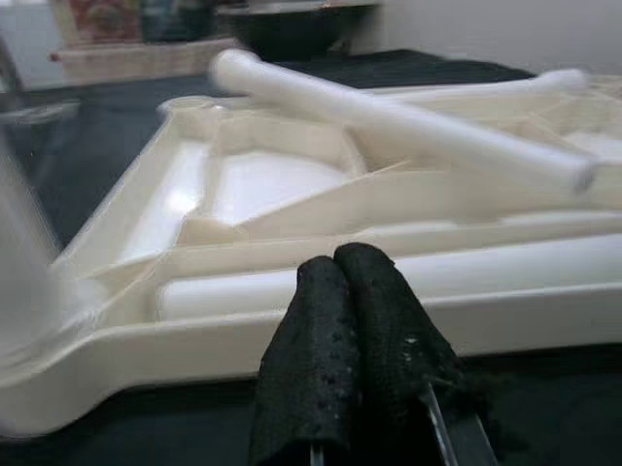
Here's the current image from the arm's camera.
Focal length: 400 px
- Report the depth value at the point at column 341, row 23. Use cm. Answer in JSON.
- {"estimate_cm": 87.8}
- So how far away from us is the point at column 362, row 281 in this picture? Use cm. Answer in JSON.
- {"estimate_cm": 7.6}
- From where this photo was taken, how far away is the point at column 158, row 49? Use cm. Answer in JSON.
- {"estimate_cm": 95.4}
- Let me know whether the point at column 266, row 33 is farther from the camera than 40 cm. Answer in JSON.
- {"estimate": true}
